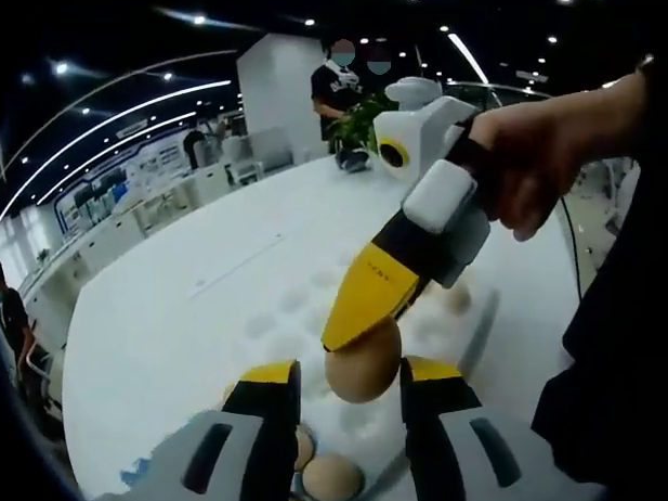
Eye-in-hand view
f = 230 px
Prompt: I need to know: is the point at (440,190) nearer the camera than the point at (183,298) is? (yes/no)
Response: Yes

Prompt: Where along the depth axis is the point at (331,359), counting from the camera? A rough figure will do.
Response: 10 cm

Prompt: Distance of the point at (382,419) from the lens? A rough figure will do.
Response: 14 cm

Prompt: Is the point at (273,357) more distant from the camera than 10 cm? (yes/no)
Response: Yes

